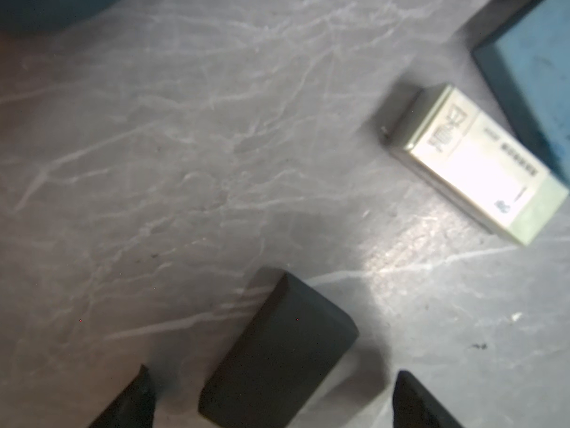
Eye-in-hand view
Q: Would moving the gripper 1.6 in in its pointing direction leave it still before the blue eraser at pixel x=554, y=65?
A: No
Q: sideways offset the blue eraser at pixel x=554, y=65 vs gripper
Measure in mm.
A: Right by 65 mm
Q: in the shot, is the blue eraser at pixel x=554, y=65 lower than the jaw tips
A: No
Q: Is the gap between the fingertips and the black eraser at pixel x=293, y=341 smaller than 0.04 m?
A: Yes
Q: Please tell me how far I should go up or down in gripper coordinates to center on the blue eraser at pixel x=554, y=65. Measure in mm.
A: Up by 83 mm
